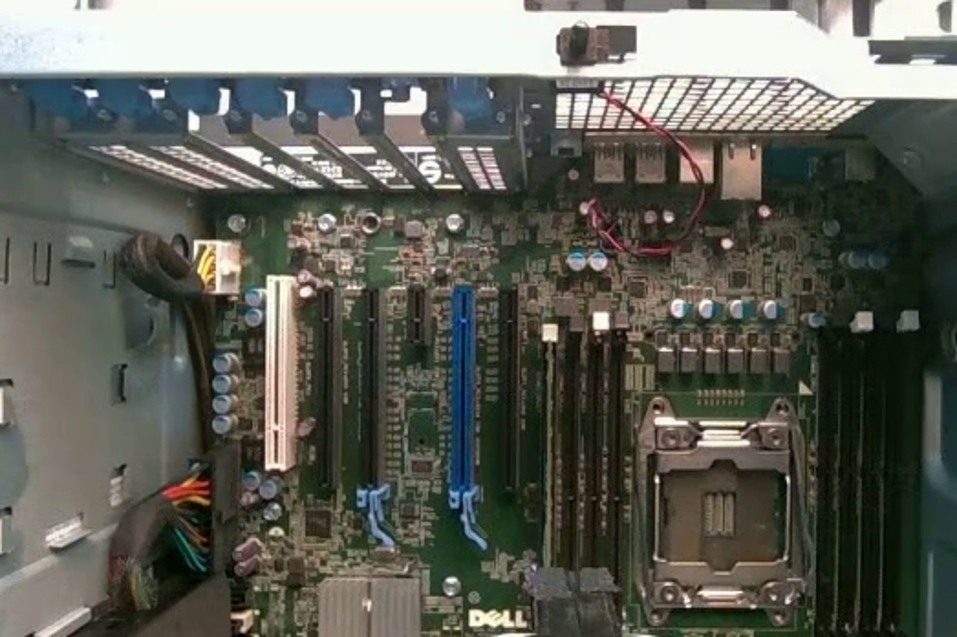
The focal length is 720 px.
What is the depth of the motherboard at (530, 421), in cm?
32.7
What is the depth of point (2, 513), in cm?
21.4
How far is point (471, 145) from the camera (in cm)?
23.3
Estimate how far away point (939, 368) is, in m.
0.319
